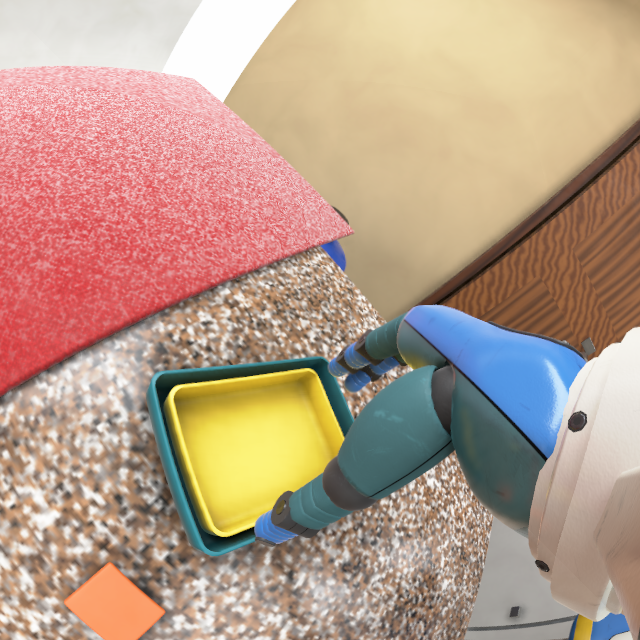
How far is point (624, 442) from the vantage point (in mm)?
26

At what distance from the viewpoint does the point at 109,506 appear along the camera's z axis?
12.9 cm

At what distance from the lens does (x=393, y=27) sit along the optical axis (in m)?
0.904

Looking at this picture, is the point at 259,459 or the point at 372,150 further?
the point at 372,150

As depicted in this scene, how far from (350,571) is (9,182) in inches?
18.63

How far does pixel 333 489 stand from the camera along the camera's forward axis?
0.091 meters

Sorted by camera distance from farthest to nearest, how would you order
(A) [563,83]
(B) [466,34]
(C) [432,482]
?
(B) [466,34] → (A) [563,83] → (C) [432,482]

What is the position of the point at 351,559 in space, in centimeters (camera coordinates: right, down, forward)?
(2.7, 20.3, 20.2)

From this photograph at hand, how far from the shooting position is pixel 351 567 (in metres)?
0.197

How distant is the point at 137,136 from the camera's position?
313 mm

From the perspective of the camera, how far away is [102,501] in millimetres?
128

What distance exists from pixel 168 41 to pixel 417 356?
3.658 metres

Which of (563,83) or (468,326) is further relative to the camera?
(563,83)

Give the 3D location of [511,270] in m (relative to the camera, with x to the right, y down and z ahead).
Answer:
(0.777, -0.201, 1.060)

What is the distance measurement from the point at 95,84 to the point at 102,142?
8.96 inches

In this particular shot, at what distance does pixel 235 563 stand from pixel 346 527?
0.104 metres

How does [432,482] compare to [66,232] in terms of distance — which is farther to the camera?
[432,482]

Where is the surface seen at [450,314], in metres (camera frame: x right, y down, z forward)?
(0.048, -0.002, 0.105)

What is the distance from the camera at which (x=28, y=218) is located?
0.551 feet

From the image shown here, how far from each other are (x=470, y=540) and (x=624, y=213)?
4.219 feet

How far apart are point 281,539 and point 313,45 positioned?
5.832 feet

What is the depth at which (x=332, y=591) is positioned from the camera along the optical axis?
0.175 metres

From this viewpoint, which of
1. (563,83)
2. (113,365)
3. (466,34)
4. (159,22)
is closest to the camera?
(113,365)
